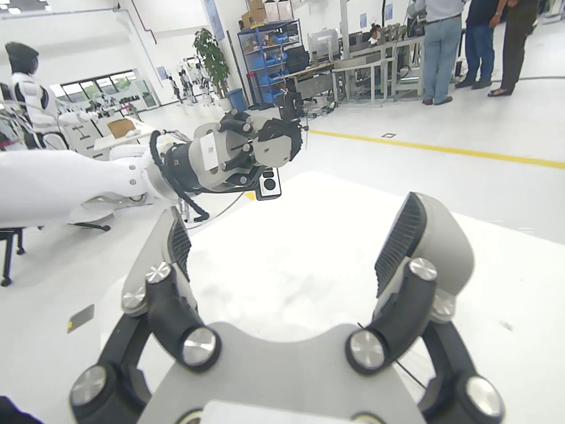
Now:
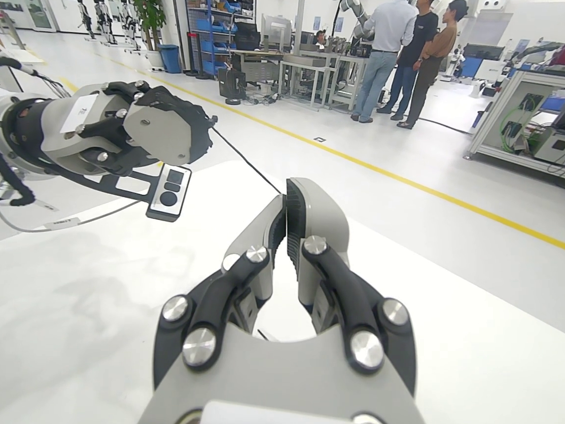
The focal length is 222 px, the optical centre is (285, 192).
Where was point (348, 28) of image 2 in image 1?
[400, 12]
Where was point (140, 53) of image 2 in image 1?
[214, 103]
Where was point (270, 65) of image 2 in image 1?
[323, 77]
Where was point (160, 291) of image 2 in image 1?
[263, 290]
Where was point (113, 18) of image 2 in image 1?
[193, 83]
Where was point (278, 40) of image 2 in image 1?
[326, 52]
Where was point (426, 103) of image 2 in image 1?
[527, 58]
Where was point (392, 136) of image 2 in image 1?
[484, 110]
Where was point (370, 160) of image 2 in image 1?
[458, 145]
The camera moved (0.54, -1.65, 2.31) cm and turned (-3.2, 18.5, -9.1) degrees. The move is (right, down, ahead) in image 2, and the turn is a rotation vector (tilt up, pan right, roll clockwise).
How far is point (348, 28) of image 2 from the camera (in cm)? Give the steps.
Same point in image 1: (400, 12)
Lens distortion: small
Without the rotation = (400, 12) rotated by (3.2, -18.5, 9.1) degrees = (348, 28)
Shift in x = 348 - 348 = 0 px, too small to triangulate
Depth by eye ~ 460.8 cm
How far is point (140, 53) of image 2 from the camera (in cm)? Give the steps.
Same point in image 1: (214, 103)
Lens distortion: small
Without the rotation = (214, 103) rotated by (3.2, -18.5, 9.1) degrees = (140, 53)
Shift in x = 140 - 140 = 0 px, too small to triangulate
Depth by eye ~ 497.1 cm
